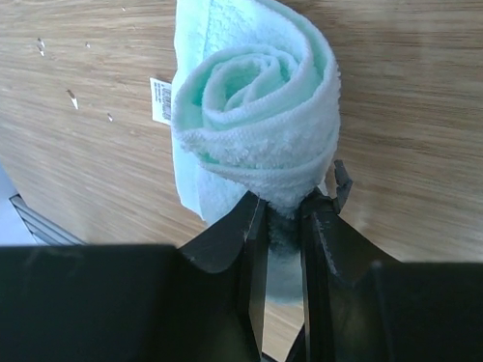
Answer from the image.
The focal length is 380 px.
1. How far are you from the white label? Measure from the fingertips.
4.3 inches
